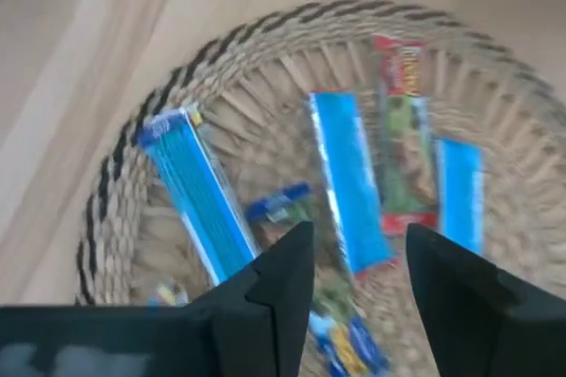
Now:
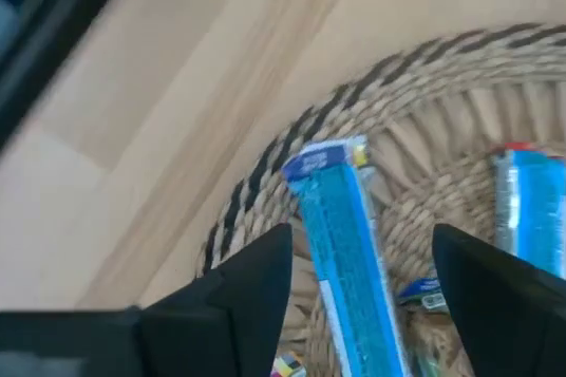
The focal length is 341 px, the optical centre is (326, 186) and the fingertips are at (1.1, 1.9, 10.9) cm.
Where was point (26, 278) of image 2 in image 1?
out of view
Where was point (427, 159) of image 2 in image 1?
[258, 115]
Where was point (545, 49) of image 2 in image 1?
[329, 19]
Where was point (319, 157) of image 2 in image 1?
[163, 124]
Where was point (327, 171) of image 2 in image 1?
[171, 133]
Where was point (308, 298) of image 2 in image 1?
[181, 238]
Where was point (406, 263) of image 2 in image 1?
[254, 195]
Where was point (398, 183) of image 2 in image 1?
[238, 136]
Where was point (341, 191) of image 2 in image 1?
[183, 144]
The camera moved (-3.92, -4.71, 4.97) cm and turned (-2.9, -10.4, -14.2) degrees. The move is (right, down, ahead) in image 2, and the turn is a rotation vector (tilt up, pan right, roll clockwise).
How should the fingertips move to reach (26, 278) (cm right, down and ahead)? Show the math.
Same point in image 1: out of view, so can't triangulate
Depth ~ 14.4 cm
Right of the camera ~ -12.9 cm
Down from the camera ~ 4.0 cm
Offset = (right, down, depth) - fingertips = (-12.9, 4.0, 14.4) - (1.1, 1.9, 10.9) = (-14.0, 2.1, 3.5) cm
Between the fingers? no
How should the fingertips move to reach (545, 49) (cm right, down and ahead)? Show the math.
Same point in image 1: (329, 19)
Lens distortion: small
With the camera's turn undone = (329, 19) rotated by (2.9, 10.4, 14.2) degrees = (438, 6)
Disparity in x = 438 - 545 = -107 px
Pixels from centre = 438 - 326 = 112 px
Depth = (focal length * move right - pixels from centre * move ahead) / disparity = (341 * (-3.92) - 112 * 4.97) / (-107) = (-1336.72 - 556.64) / (-107) = -1893.36 / (-107) = 17.7 cm
Right of the camera ~ 11.5 cm
Down from the camera ~ -7.3 cm
Offset = (right, down, depth) - fingertips = (11.5, -7.3, 17.7) - (1.1, 1.9, 10.9) = (10.4, -9.2, 6.8) cm
Between the fingers? no
